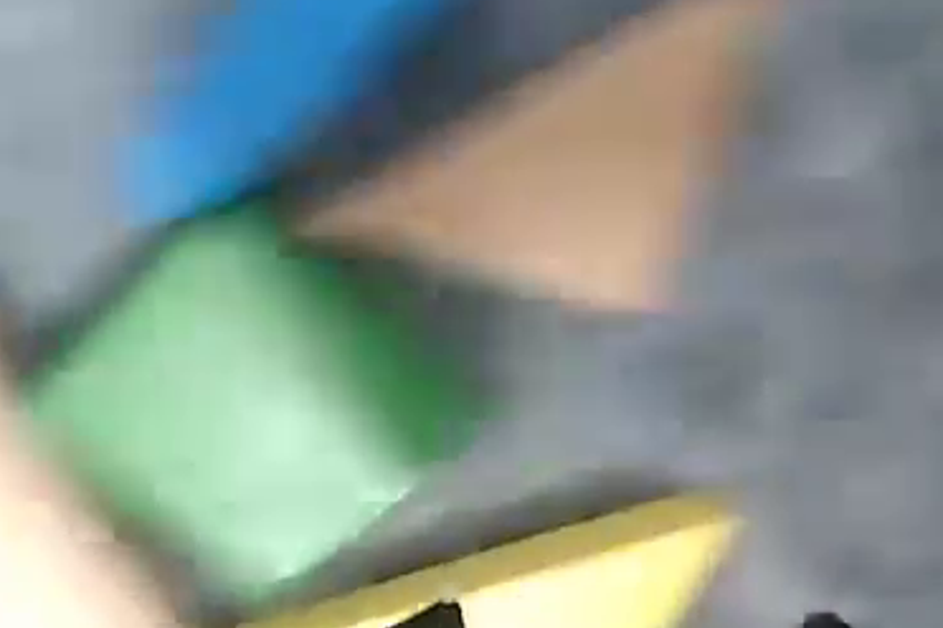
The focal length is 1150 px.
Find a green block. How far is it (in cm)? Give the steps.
Pixel: (247, 408)
Edge pixels: (125, 290), (368, 523)
Span in the image = √((368 − 125)² + (523 − 290)²) = 337 px
True span ≈ 3.6 cm
Depth = focal length × true span ÷ span in the image = 1150 × 3.6 ÷ 337 = 12.3 cm
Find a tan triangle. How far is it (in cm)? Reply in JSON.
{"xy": [561, 193], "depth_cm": 11.4}
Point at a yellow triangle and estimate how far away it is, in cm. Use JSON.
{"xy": [574, 611], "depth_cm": 14.3}
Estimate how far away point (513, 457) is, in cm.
14.1
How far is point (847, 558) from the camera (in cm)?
14.7
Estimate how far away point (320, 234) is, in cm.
12.1
